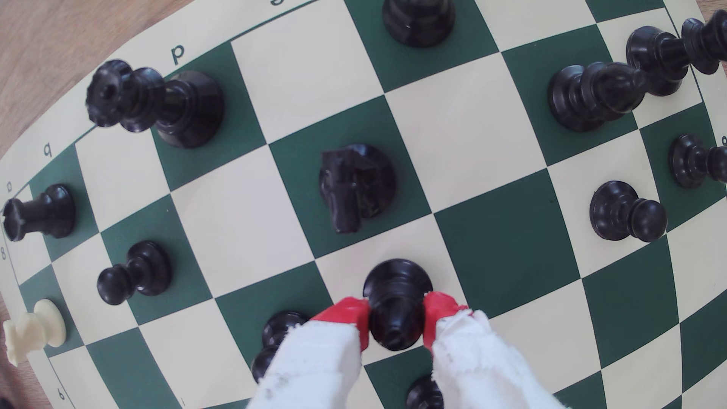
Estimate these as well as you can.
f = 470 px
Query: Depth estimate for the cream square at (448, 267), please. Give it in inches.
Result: 5.3 inches
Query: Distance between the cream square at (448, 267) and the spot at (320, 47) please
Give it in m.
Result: 0.075 meters
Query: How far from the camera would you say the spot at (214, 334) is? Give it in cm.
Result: 14.2 centimeters
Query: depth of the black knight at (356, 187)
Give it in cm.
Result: 10.0 centimeters
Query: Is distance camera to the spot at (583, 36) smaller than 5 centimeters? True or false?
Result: False
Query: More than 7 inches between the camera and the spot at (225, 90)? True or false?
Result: False
